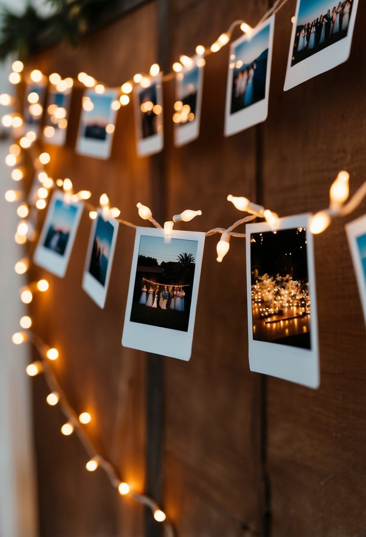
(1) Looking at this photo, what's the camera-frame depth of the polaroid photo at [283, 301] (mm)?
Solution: The camera is 332 mm from the polaroid photo at [283, 301].
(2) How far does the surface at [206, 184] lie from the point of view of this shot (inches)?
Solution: 18.4 in.
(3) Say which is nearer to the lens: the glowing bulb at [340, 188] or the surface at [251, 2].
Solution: Should be the glowing bulb at [340, 188].
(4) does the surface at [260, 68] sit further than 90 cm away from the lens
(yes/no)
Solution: No
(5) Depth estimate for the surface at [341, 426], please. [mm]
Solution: 389 mm or so.
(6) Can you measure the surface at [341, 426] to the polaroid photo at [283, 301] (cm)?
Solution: Just about 11.2 cm.
